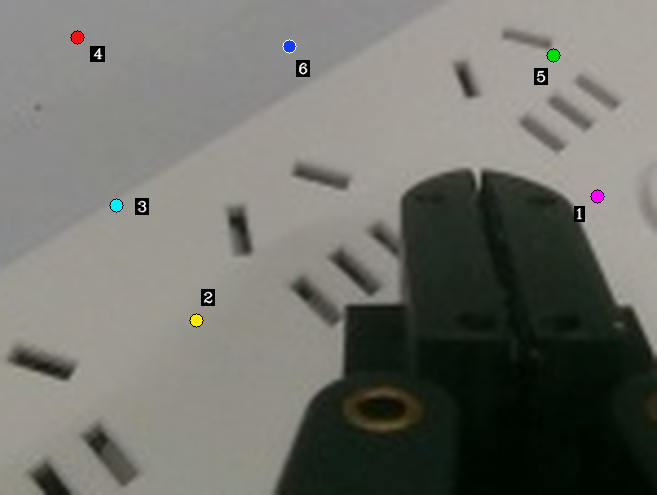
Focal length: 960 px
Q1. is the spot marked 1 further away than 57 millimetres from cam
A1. Yes

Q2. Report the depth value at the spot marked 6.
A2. Roughly 185 millimetres.

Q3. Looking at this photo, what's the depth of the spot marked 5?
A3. That's 142 millimetres.

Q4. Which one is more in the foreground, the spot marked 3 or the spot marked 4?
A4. the spot marked 3

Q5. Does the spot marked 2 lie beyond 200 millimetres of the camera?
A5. No

